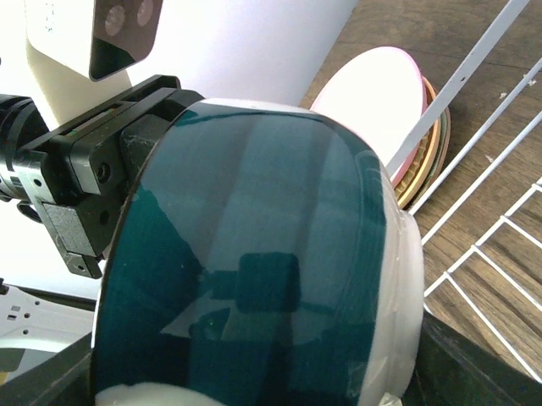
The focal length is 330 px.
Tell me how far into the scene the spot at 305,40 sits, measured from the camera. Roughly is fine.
From the lens, the spot at 305,40 is about 0.64 m away.

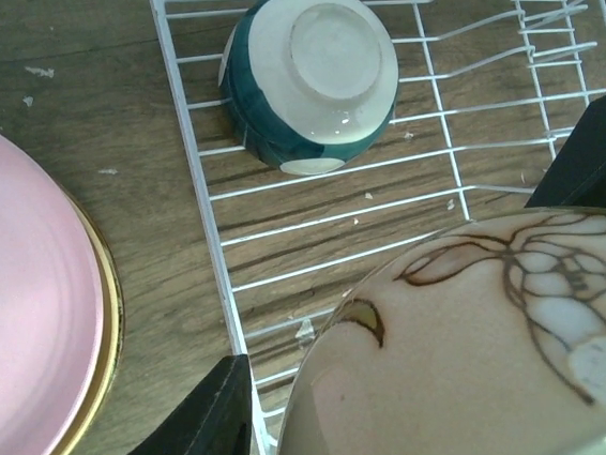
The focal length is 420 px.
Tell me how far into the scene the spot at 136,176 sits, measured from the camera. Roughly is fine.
From the lens, the spot at 136,176 is about 0.27 m away.

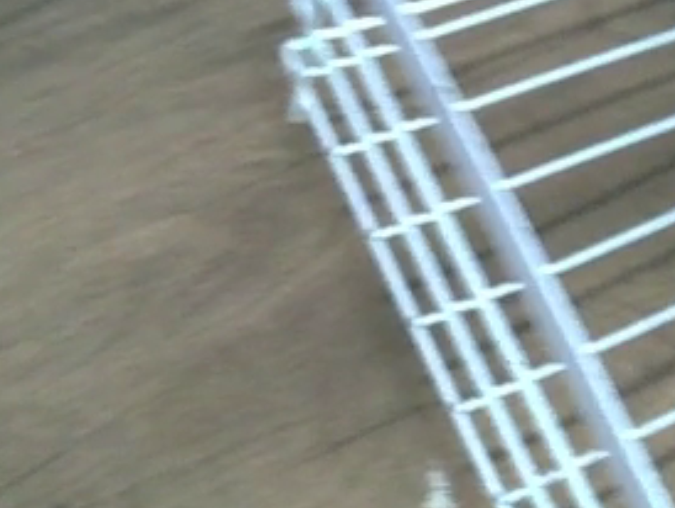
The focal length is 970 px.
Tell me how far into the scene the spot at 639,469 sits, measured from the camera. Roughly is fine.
From the lens, the spot at 639,469 is about 0.19 m away.

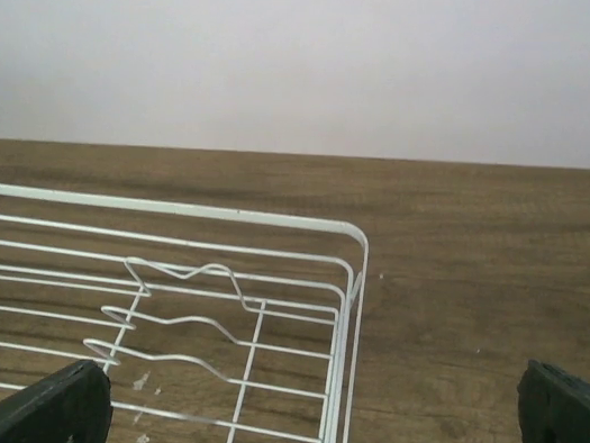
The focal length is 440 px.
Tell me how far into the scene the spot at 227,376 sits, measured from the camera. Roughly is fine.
From the lens, the spot at 227,376 is about 0.35 m away.

